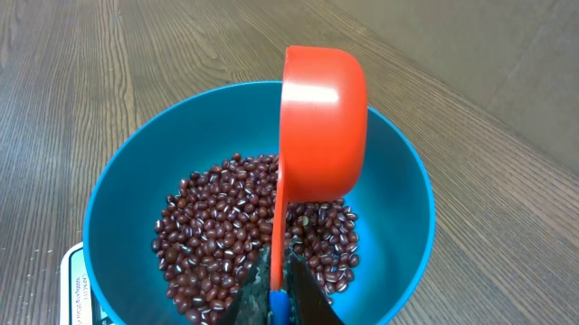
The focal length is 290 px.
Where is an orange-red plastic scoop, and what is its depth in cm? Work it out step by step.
Pixel: (324, 102)
Endpoints: (278, 167), (359, 173)
Size in the image = sqrt((359 - 278)**2 + (173 - 167)**2) = 81 px
Actual size ~ 2.9 cm
Depth = focal length * actual size / size in the image = 290 * 2.9 / 81 = 10.4 cm
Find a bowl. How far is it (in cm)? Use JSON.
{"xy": [222, 123], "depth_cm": 21.3}
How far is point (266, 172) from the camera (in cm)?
21.4
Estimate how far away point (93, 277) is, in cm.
11.6
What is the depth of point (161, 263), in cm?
17.0
